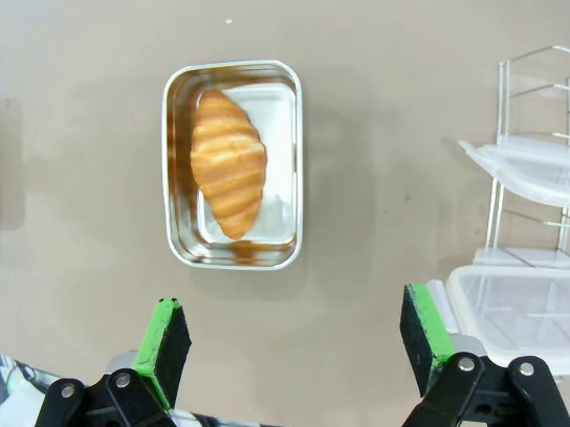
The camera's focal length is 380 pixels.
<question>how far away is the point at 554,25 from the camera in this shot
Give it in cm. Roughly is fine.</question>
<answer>30 centimeters.</answer>
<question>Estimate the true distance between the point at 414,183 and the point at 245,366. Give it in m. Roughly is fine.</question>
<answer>0.28 meters.</answer>
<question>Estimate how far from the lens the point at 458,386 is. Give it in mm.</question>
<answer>77 millimeters.</answer>
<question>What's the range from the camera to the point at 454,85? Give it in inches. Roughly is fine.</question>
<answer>13 inches.</answer>
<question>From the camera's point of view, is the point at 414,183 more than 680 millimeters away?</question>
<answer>No.</answer>
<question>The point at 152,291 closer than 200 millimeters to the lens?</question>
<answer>No.</answer>
